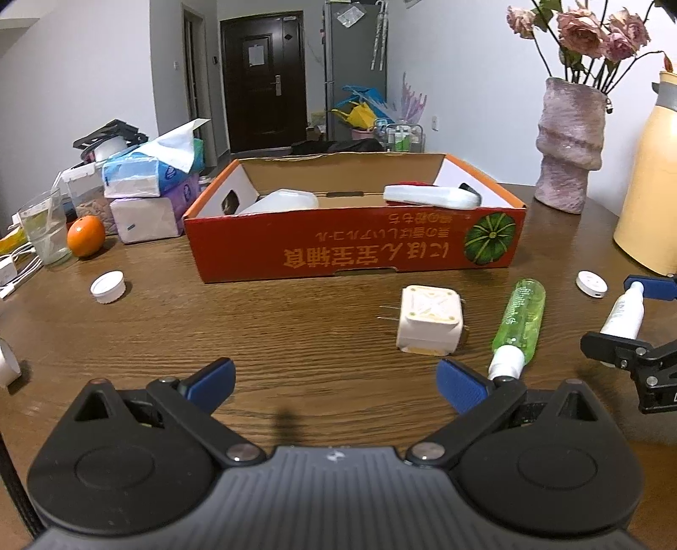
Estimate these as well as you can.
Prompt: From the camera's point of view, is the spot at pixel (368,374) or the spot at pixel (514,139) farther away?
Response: My answer is the spot at pixel (514,139).

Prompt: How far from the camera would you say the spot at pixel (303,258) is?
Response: 11.0 inches or so.

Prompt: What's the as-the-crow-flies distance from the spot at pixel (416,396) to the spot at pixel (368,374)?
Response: Best guess: 1.4 inches.

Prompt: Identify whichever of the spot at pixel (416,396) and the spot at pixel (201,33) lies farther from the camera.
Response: Looks like the spot at pixel (201,33).

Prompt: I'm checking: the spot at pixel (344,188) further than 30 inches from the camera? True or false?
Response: False

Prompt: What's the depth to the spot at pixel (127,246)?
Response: Approximately 14.5 inches.

